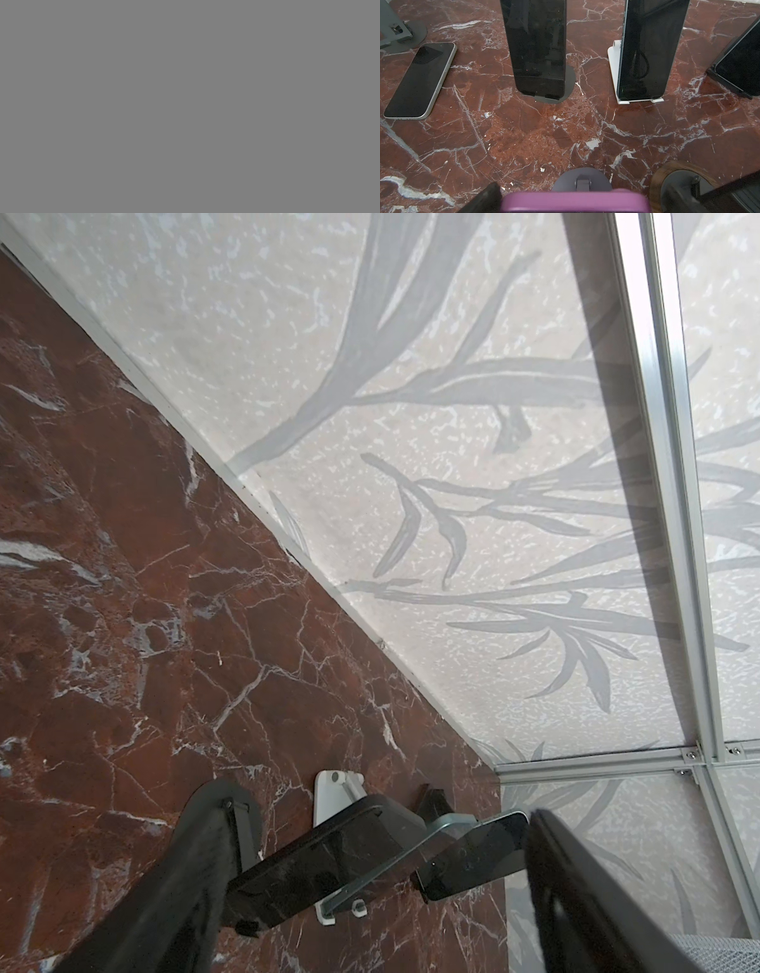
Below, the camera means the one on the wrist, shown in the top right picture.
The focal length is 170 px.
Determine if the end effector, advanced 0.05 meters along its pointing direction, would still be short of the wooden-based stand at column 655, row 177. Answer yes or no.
yes
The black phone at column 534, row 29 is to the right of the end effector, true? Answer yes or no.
no
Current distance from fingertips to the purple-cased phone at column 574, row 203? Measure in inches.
My estimate: 0.9 inches.
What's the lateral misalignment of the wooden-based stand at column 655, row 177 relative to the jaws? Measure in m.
It's 0.100 meters right.
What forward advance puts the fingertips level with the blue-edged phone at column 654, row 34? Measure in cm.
Around 14.8 centimeters to go.
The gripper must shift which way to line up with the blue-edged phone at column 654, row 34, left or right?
Pretty sure it's right.
